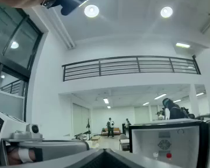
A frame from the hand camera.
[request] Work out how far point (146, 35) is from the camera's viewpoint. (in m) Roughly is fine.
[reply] 4.11m from the camera.
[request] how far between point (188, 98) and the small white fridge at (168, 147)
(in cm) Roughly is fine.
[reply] Roughly 685cm in a straight line.
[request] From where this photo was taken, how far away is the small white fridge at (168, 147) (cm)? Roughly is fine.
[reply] The depth is 44cm.
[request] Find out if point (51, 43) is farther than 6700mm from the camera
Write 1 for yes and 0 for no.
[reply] 0
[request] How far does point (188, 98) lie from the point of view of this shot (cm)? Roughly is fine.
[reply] That's 472cm.
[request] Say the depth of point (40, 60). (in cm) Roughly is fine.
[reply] Roughly 252cm.
